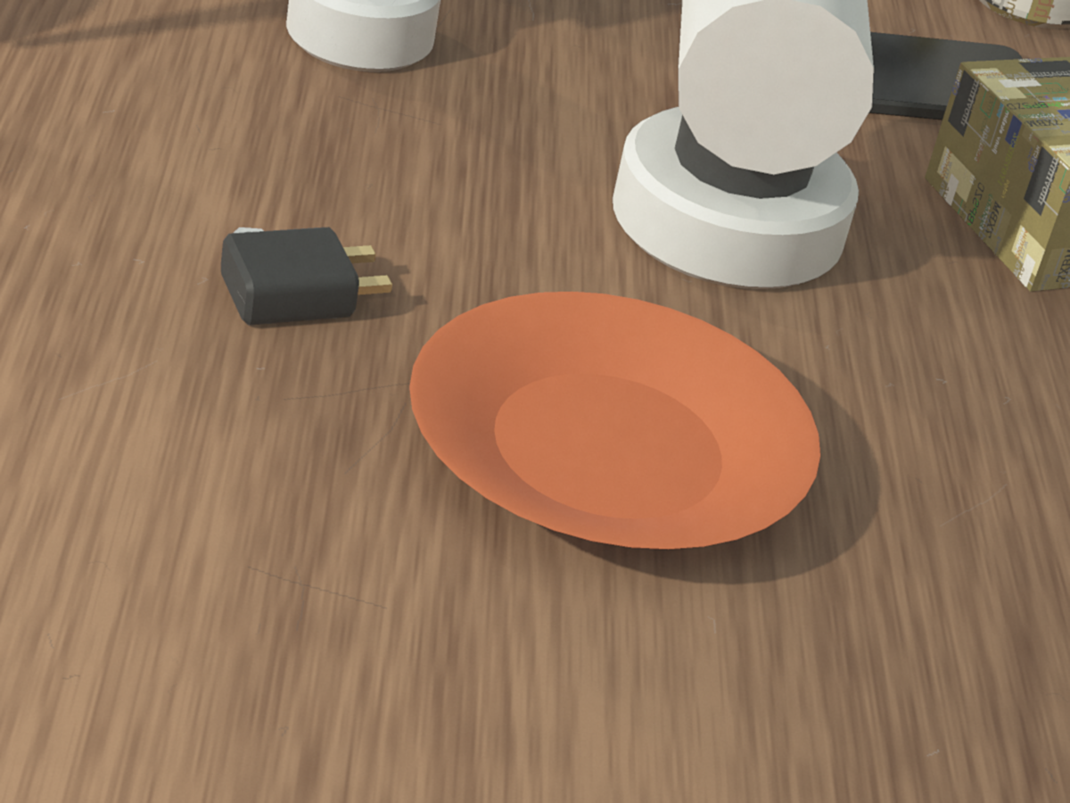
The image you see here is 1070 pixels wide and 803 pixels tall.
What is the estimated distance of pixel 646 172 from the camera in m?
0.957

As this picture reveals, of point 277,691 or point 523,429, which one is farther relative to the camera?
point 523,429

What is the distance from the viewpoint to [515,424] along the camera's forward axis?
0.848 m

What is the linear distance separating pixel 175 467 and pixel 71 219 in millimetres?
165

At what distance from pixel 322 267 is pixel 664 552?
0.186 meters

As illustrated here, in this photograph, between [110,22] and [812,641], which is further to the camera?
[110,22]

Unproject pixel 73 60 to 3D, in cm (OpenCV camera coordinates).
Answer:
(-21.4, -15.8, 102.1)

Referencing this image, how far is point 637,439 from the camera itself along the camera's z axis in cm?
85.3

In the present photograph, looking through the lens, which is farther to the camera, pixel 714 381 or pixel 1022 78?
pixel 1022 78

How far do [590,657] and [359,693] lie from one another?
0.084 metres

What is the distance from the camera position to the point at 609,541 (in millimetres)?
776

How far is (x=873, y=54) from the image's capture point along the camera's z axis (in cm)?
114.5

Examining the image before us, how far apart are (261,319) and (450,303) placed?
8.4 centimetres

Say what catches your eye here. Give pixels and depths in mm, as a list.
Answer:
- plate [614, 419]: 861 mm

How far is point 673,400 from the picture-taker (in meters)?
0.878

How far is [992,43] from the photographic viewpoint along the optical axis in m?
1.200

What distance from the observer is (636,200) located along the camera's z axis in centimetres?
96.1

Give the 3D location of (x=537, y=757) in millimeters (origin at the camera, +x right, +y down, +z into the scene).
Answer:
(1, 115, 714)
